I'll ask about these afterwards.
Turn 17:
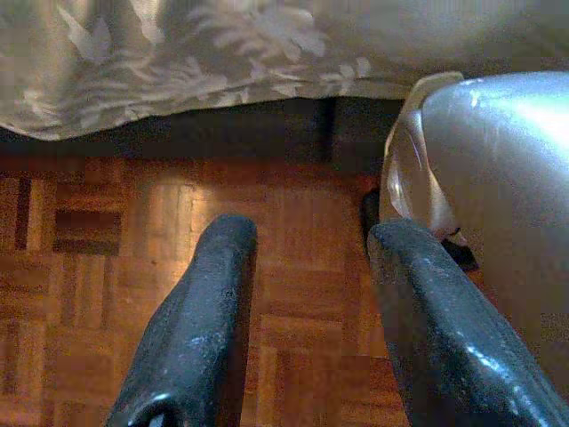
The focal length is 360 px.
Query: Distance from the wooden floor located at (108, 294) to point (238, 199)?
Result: around 0.293 metres
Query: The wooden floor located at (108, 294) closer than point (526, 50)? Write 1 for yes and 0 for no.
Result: 0
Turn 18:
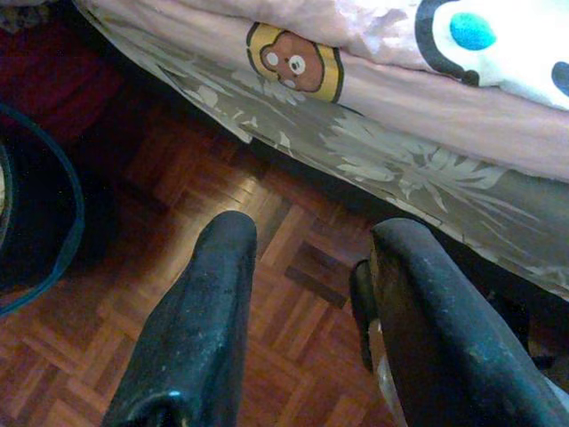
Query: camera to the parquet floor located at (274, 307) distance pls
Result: around 0.681 metres
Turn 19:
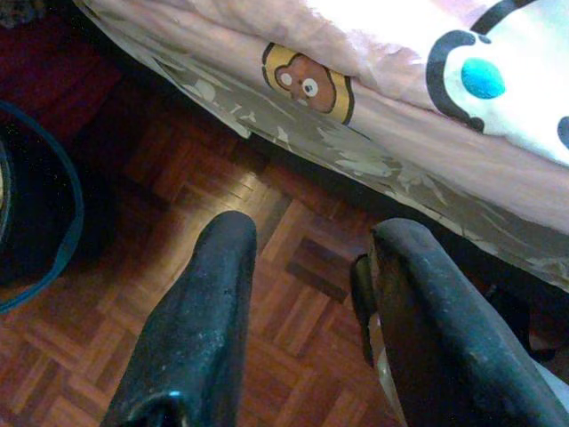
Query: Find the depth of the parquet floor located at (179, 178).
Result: around 0.728 metres
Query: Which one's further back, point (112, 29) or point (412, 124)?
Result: point (112, 29)
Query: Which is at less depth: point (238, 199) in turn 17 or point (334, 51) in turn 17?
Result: point (334, 51) in turn 17
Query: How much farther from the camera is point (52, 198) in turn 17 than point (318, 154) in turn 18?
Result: 0.243 metres
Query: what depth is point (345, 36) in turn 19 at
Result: around 0.221 metres
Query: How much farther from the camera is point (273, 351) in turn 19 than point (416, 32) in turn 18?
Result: 0.450 metres
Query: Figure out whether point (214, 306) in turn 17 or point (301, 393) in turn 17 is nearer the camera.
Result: point (214, 306) in turn 17
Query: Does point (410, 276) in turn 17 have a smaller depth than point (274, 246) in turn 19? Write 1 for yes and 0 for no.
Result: 1
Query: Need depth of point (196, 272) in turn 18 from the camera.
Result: around 0.067 metres
